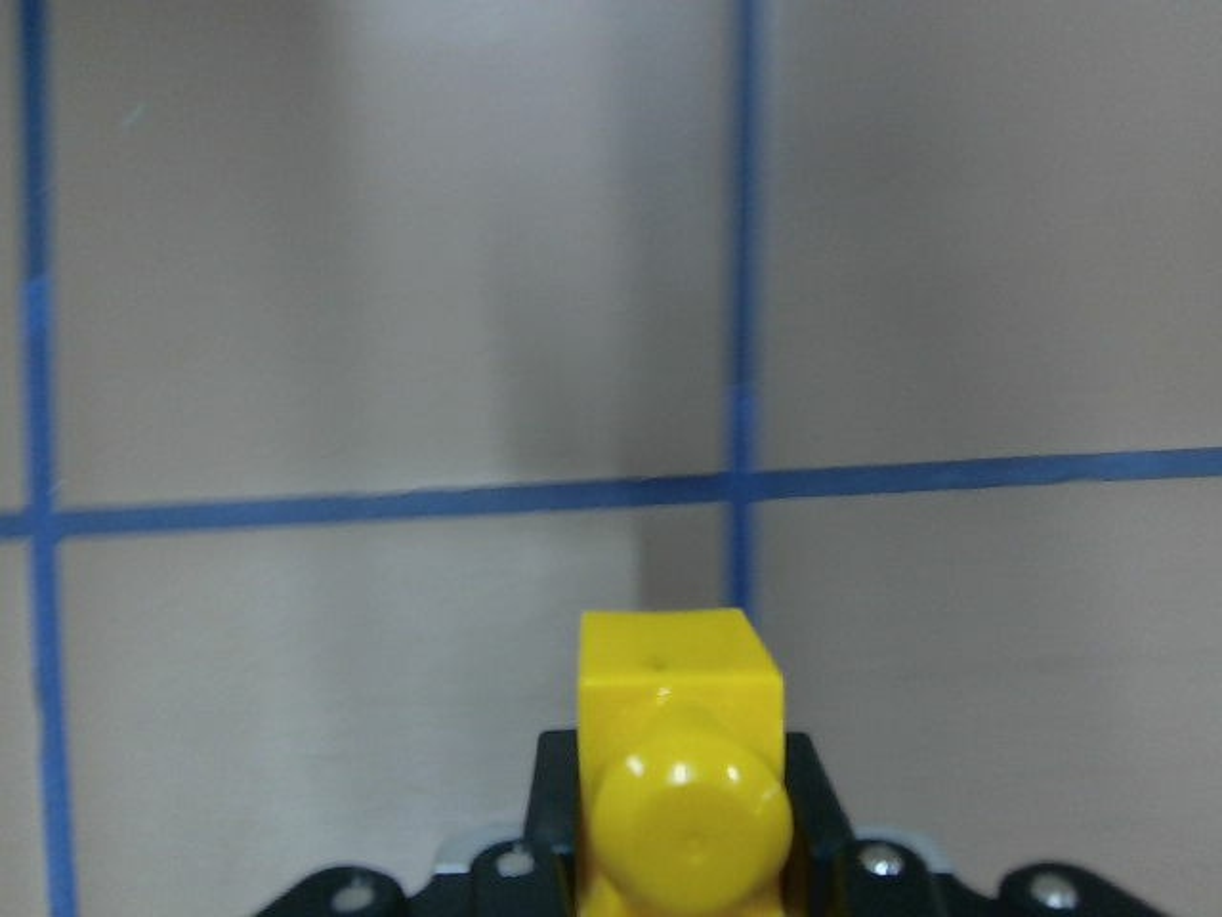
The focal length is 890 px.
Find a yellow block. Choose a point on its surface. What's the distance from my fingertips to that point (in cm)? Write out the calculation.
Where the fingertips would meet: pixel (684, 779), depth ≈ 16.0 cm
Yellow block: pixel (680, 692), depth ≈ 13.2 cm
Ahead = object depth - fingertip depth = 13.2 - 16.0 = -2.8 cm
Right of the fingertips ≈ -0.3 cm
Down from the fingertips ≈ -2.3 cm
Total distance = √(ahead² + right² + down²) = √((-2.8)² + (-0.3)² + (-2.3)²) = 3.6 cm
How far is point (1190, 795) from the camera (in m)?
0.320
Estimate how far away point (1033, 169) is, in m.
0.306
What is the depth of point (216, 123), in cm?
29.6
